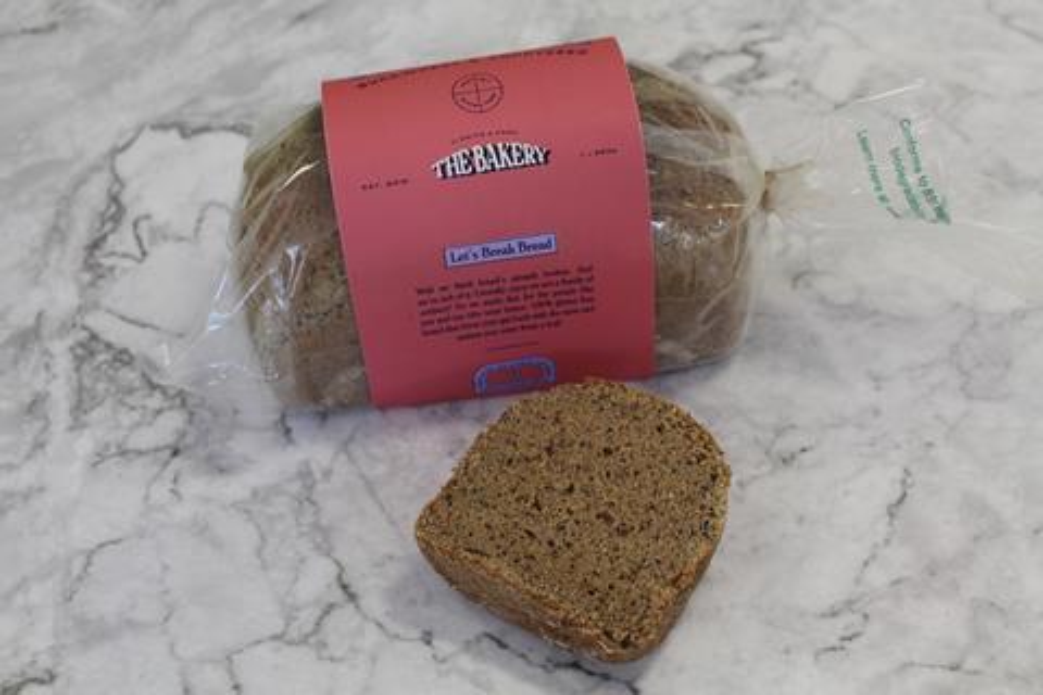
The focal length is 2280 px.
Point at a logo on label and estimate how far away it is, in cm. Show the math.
Pixel: (489, 159)
Endpoints: (431, 168), (548, 153)
Apparent size = √((548 − 431)² + (168 − 153)²) = 118 px
Physical size ≈ 4.2 cm
Distance from the camera = focal length × physical size ÷ apparent size = 2280 × 4.2 ÷ 118 = 81.2 cm
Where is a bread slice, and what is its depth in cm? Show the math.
Pixel: (583, 517)
Endpoints: (424, 554), (726, 483)
Apparent size = √((726 − 424)² + (554 − 483)²) = 310 px
Physical size ≈ 10.9 cm
Distance from the camera = focal length × physical size ÷ apparent size = 2280 × 10.9 ÷ 310 = 80.2 cm
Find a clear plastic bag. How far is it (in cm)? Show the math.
Pixel: (313, 292)
Endpoints: (166, 357), (761, 200)
Apparent size = √((761 − 166)² + (357 − 200)²) = 615 px
Physical size ≈ 22.4 cm
Distance from the camera = focal length × physical size ÷ apparent size = 2280 × 22.4 ÷ 615 = 83.0 cm
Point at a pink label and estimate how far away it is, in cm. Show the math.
Pixel: (496, 222)
Endpoints: (483, 61), (509, 392)
Apparent size = √((509 − 483)² + (392 − 61)²) = 332 px
Physical size ≈ 11.9 cm
Distance from the camera = focal length × physical size ÷ apparent size = 2280 × 11.9 ÷ 332 = 81.7 cm
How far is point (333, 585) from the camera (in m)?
0.822
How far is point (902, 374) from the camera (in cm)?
86.9
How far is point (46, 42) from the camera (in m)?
1.029
